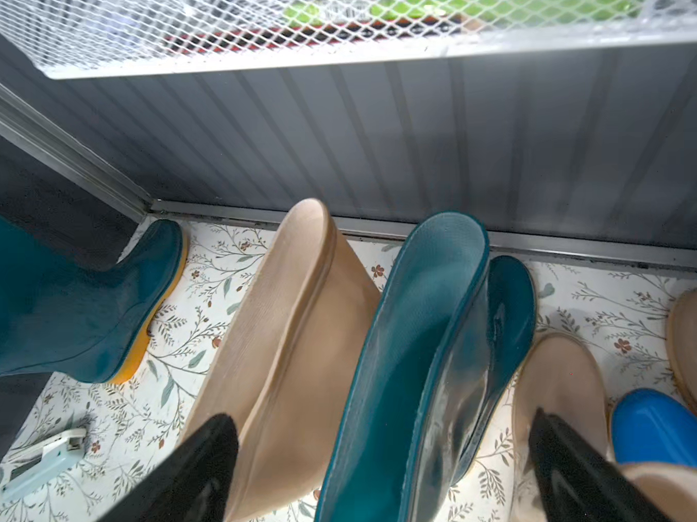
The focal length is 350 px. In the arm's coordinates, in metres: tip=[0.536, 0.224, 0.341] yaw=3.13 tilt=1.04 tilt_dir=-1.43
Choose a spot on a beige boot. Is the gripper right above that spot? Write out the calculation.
Beige boot: pixel (278, 381)
Going straight down, the gripper lands at: (426, 447)
Offset right in the picture ≈ -0.077 m
Offset up in the picture ≈ 0.028 m
Picture right, in the arm's axes = (cos(yaw), sin(yaw)) = (cos(3.13), sin(3.13)) = (-1.000, 0.012)
Picture up, in the arm's axes = (-sin(yaw), cos(yaw)) = (-0.012, -1.000)
Move = offset right * picture right + offset up * picture up = -0.077 * (-1.000, 0.012) + 0.028 * (-0.012, -1.000) = (0.077, -0.029) m
Goal = tip + move = (0.536, 0.224) + (0.077, -0.029) = (0.613, 0.195) m
Length of the move = sqrt(0.077^2 + (-0.029)^2) = 0.082 m
Lined up (within 0.02 m)? 0.082 >= 0.02, so no
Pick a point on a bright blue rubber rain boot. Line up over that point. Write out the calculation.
Bright blue rubber rain boot: pixel (656, 432)
Going straight down, the gripper lands at: (426, 447)
Offset right in the picture ≈ 0.168 m
Offset up in the picture ≈ 0.019 m
Picture right, in the arm's axes = (cos(yaw), sin(yaw)) = (cos(3.13), sin(3.13)) = (-1.000, 0.012)
Picture up, in the arm's axes = (-sin(yaw), cos(yaw)) = (-0.012, -1.000)
Move = offset right * picture right + offset up * picture up = 0.168 * (-1.000, 0.012) + 0.019 * (-0.012, -1.000) = (-0.168, -0.017) m
Goal = tip + move = (0.536, 0.224) + (-0.168, -0.017) = (0.368, 0.207) m
Length of the move = sqrt((-0.168)^2 + (-0.017)^2) = 0.169 m
Lined up before moving (within 0.02 m)? 0.169 >= 0.02, so no
